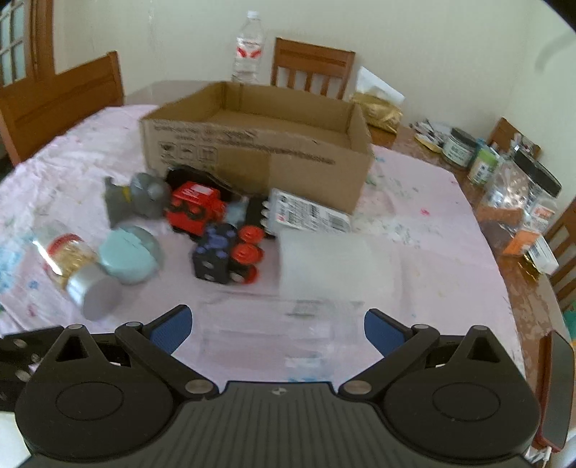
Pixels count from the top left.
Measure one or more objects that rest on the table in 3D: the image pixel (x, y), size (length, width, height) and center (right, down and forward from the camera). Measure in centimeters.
spice bottle: [70, 264], [9.9, 3.9, 4.4], [-16.8, 2.6, 15.8] cm
red and black toy: [224, 254], [5.0, 4.2, 2.8], [-4.5, 1.7, 20.7] cm

